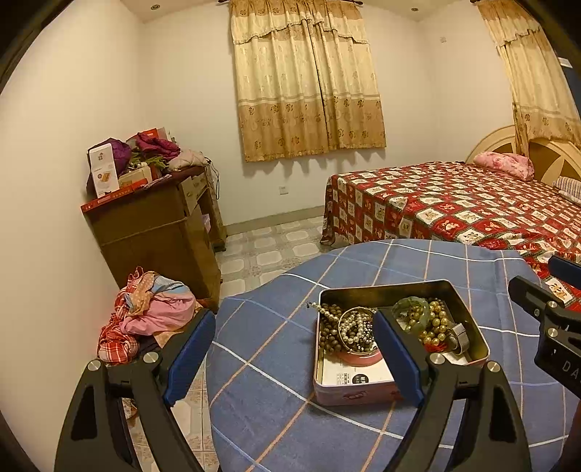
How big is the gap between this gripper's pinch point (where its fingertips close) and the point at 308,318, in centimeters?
19.4

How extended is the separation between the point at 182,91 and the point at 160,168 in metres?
1.092

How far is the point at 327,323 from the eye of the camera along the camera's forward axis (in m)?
0.270

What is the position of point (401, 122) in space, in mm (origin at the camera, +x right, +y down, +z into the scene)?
(1256, -1486, 2070)

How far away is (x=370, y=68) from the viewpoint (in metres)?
1.690

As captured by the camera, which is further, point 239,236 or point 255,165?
point 239,236

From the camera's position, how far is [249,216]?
2.248 m

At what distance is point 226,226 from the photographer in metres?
2.226

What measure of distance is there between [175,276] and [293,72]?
201.6cm

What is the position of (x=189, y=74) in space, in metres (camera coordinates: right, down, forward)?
(-0.983, -1.676, 1.459)

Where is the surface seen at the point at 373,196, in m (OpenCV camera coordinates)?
(0.347, -0.231, 0.909)

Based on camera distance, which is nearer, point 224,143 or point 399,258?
point 399,258

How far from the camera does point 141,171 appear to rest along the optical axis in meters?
0.923

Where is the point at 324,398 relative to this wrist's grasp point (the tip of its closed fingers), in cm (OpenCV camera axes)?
(3.2, 11.3, 5.5)

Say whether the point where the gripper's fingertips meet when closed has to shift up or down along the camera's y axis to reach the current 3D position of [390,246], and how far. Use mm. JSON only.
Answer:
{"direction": "up", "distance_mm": 43}

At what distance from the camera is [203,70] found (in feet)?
4.842

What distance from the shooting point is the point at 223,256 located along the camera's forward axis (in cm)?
186.4

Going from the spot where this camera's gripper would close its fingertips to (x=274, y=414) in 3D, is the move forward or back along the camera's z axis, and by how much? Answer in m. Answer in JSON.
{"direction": "forward", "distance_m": 0.056}

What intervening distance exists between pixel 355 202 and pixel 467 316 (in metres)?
0.951

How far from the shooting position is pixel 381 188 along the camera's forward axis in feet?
3.054

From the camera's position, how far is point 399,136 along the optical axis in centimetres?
214.5

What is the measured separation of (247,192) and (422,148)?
7.195 ft

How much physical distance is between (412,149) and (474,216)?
2241 millimetres

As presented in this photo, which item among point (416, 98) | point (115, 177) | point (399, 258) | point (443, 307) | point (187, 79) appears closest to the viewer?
point (443, 307)

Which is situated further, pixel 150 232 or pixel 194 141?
pixel 194 141

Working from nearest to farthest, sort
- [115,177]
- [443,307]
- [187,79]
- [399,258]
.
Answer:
1. [443,307]
2. [399,258]
3. [115,177]
4. [187,79]

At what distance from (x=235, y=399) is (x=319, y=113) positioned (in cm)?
223.5
